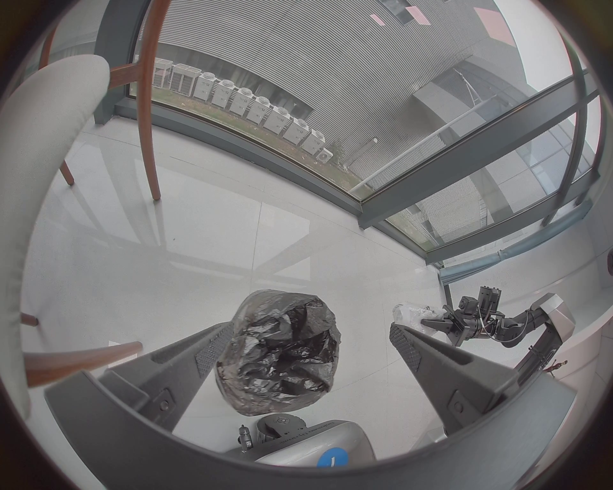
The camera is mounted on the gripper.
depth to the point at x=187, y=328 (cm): 33.5
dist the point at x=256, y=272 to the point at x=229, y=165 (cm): 44.5
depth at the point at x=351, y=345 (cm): 65.3
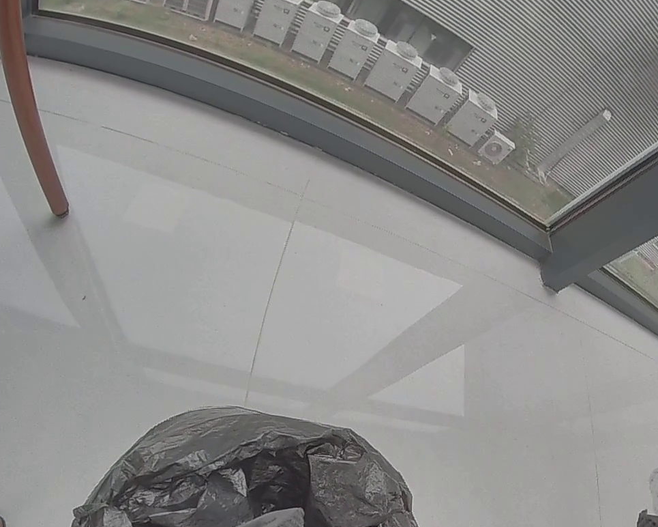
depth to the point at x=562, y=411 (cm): 61.7
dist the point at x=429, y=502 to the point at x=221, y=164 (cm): 67.2
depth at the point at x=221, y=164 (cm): 66.3
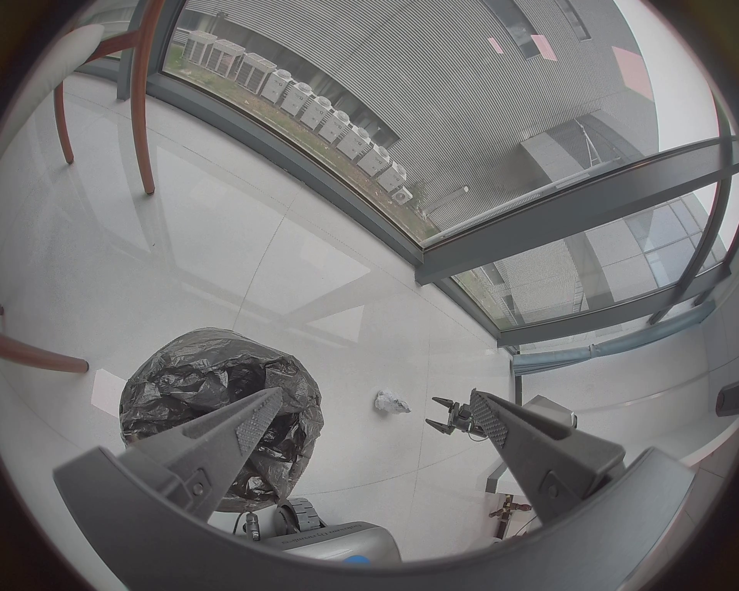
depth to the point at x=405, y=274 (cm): 91.5
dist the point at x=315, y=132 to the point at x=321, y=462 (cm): 101.3
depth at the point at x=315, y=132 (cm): 54.2
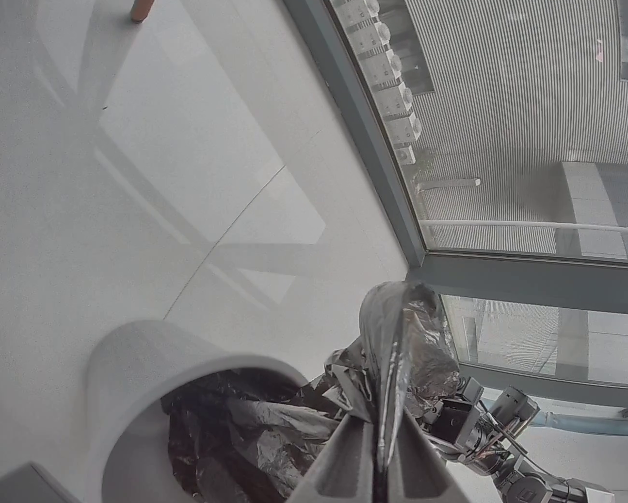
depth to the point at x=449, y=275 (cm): 77.8
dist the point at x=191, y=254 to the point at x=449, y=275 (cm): 77.1
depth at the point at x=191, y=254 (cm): 35.8
